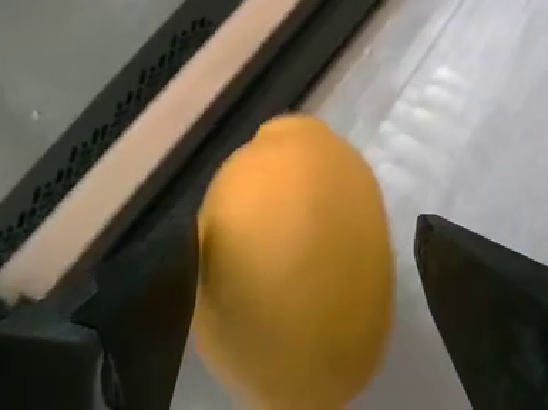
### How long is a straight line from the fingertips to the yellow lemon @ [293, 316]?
about 20 millimetres

